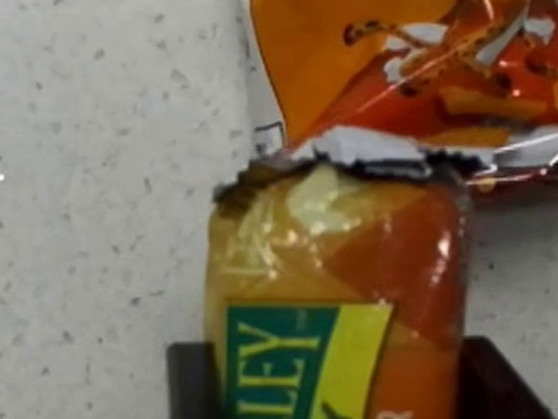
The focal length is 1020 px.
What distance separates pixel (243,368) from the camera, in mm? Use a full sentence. From the viewpoint of this photo, pixel (243,368) is 154 millimeters away.
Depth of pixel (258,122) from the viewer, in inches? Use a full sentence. The distance between the lens and pixel (258,122) is 10.3 inches.
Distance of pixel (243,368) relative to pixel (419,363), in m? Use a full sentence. From pixel (419,363) to pixel (243,368) it is 0.026 meters.
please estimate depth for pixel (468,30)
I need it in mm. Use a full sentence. Pixel (468,30) is at a depth of 228 millimeters.
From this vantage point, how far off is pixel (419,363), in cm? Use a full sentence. The depth of pixel (419,363) is 15.6 centimeters.
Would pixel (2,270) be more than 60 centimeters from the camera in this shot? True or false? false
